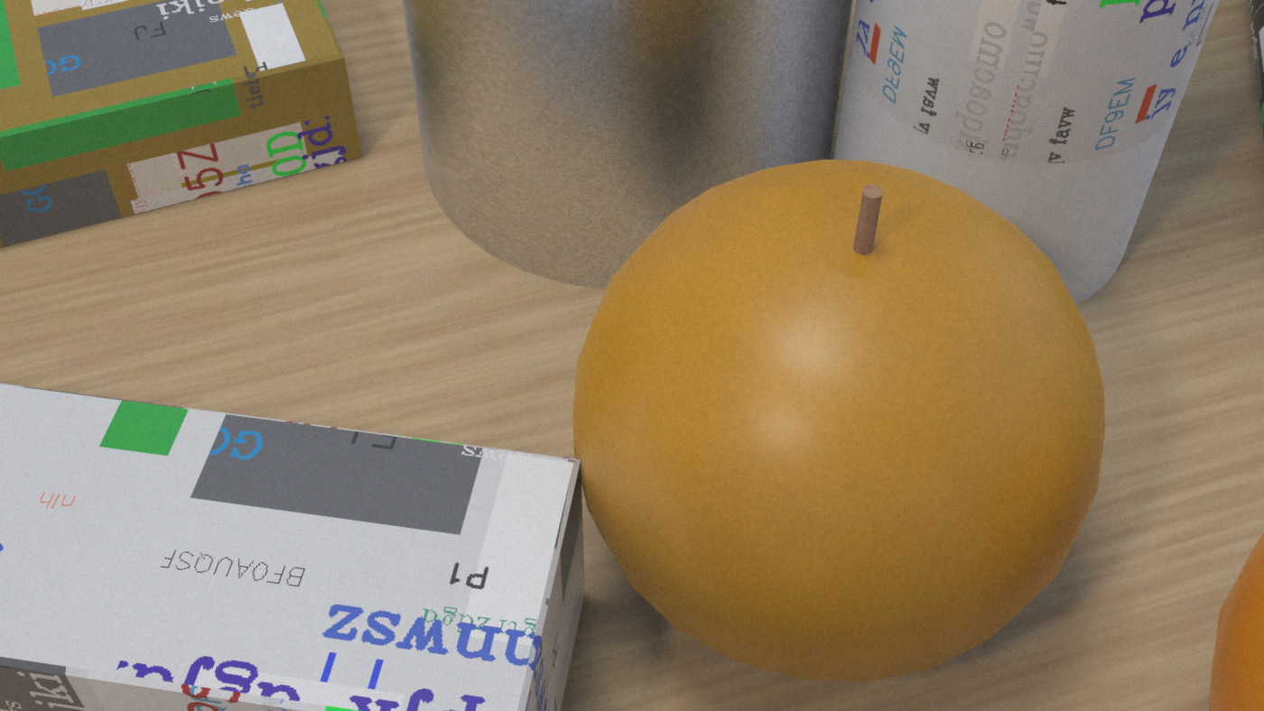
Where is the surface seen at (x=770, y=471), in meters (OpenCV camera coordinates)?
(0.017, 0.014, 0.183)

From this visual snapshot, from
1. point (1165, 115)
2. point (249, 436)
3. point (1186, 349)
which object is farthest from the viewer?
point (1186, 349)

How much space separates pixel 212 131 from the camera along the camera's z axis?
0.288 meters

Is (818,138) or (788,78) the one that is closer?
(788,78)

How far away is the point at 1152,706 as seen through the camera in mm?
228

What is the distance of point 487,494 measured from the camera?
20.7cm

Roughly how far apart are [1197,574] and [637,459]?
0.107 metres

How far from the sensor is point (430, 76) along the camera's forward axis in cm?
27.0

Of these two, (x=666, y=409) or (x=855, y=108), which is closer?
(x=666, y=409)

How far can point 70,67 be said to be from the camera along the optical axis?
28.4 cm

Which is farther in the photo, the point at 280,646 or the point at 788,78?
the point at 788,78

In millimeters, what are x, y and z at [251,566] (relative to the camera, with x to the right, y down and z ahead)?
(-51, 28, 199)

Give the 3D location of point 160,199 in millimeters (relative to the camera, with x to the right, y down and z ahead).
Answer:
(-95, -31, 295)

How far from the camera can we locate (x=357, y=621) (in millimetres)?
194

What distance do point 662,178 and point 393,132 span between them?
0.254 feet

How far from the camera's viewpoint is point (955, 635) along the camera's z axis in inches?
7.73

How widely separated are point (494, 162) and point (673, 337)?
8.9cm

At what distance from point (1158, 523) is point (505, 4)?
0.140 meters

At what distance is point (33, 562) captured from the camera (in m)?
0.199

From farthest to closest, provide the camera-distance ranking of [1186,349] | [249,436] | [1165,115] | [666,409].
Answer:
[1186,349]
[1165,115]
[249,436]
[666,409]

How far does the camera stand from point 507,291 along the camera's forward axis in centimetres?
28.4

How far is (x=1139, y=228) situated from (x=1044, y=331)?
0.383 ft

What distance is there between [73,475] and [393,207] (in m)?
0.106
